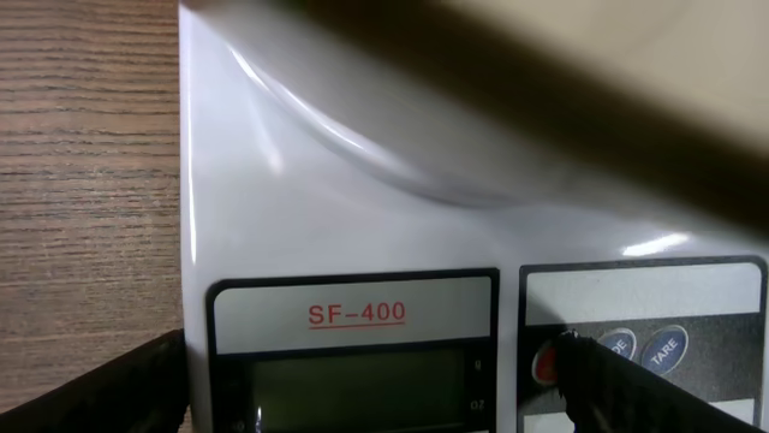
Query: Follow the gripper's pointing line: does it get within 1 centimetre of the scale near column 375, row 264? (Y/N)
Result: N.
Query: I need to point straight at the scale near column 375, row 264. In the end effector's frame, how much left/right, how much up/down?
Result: Left by 0.1 centimetres and up by 2.3 centimetres.
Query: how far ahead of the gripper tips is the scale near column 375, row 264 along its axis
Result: 0.5 centimetres.
